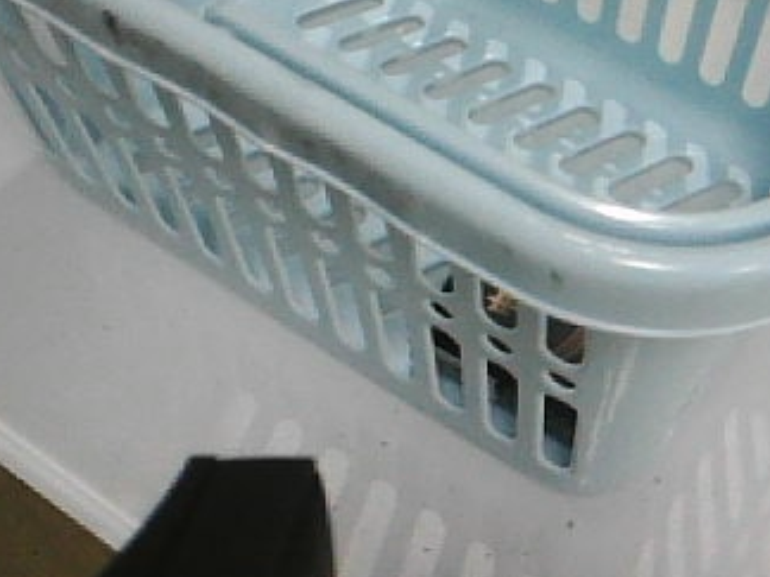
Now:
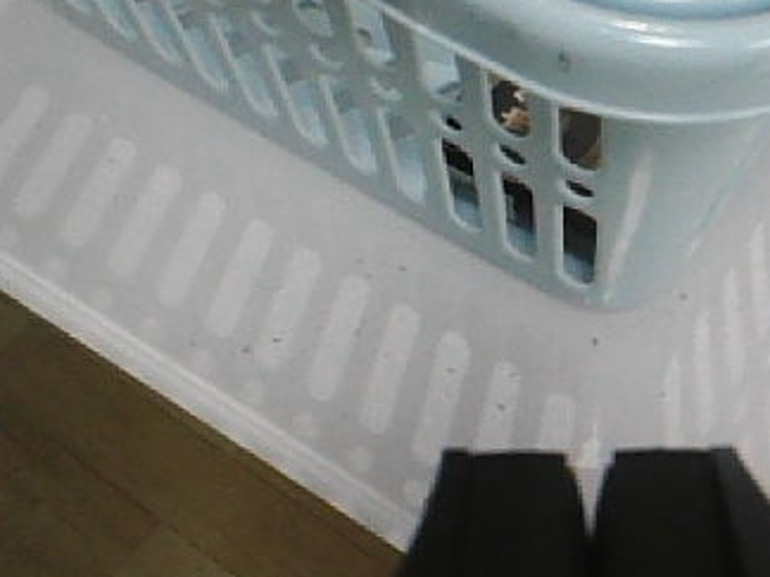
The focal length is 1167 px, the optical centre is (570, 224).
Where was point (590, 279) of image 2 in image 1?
[568, 464]
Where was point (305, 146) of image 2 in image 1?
[296, 320]
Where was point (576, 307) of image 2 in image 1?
[553, 489]
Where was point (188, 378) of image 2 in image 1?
hidden
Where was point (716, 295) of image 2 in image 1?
[691, 481]
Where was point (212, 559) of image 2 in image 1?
out of view
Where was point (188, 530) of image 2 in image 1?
out of view
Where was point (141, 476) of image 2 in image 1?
out of view
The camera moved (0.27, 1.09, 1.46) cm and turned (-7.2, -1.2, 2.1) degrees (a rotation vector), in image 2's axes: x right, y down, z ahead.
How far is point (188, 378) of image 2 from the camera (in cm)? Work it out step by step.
In image 1: hidden, so can't triangulate
Estimated depth ≈ 36.1 cm
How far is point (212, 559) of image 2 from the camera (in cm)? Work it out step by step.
In image 1: out of view, so can't triangulate
Estimated depth ≈ 112.4 cm
